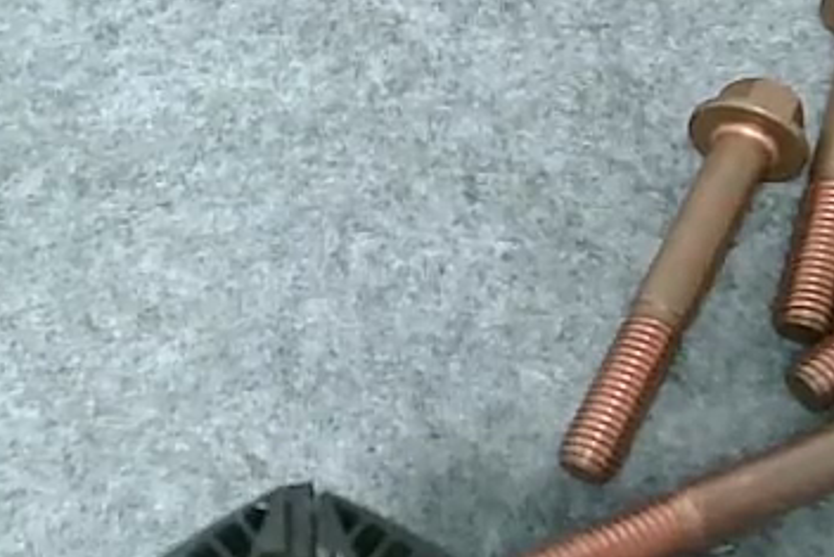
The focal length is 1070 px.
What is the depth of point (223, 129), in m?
0.21
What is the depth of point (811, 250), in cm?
17.7
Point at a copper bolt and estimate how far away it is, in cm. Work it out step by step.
Location: (749, 131)
Edges: (562, 446), (782, 86)
Apparent size = √((782 - 562)² + (446 - 86)²) = 422 px
Actual size ≈ 7.2 cm
Distance = focal length · actual size / apparent size = 1070 · 7.2 / 422 = 18.3 cm
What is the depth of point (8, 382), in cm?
18.9
